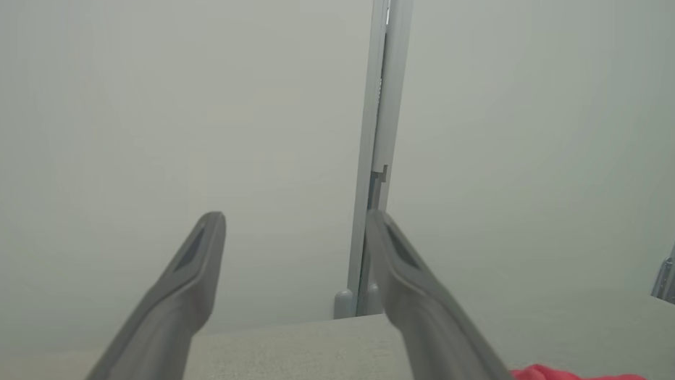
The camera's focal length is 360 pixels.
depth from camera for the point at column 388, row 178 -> About 705 mm.
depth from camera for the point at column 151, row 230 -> About 557 mm.
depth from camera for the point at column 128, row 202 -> About 533 mm.
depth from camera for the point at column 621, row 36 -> About 805 mm.
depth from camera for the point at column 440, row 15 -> About 653 mm.
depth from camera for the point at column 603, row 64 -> About 808 mm.
